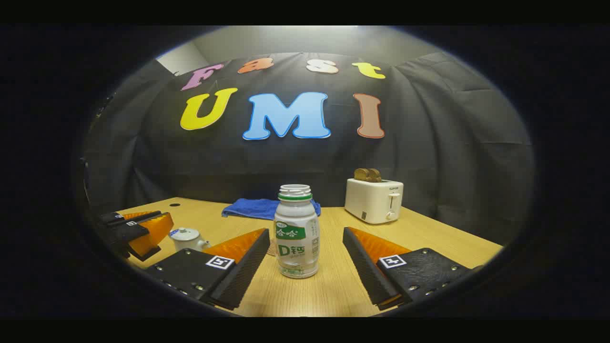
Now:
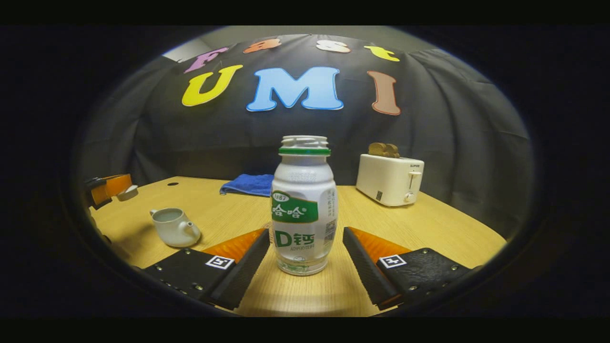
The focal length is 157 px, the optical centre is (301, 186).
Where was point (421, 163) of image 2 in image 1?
[400, 185]
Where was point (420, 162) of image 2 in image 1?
[399, 184]
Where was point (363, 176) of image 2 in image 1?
[350, 198]
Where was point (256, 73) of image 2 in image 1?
[250, 99]
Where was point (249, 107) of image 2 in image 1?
[244, 136]
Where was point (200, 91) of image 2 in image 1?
[198, 115]
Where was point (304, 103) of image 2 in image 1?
[295, 132]
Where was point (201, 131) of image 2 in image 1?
[200, 156]
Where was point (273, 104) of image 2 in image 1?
[267, 133]
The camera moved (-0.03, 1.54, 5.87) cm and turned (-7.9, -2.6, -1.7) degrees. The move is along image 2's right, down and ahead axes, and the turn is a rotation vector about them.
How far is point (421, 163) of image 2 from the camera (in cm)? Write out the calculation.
In image 1: (400, 185)
Lens distortion: too large to triangulate
Estimated depth ≈ 30.4 cm
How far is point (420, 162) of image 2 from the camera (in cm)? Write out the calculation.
In image 1: (399, 184)
Lens distortion: too large to triangulate
Estimated depth ≈ 30.3 cm
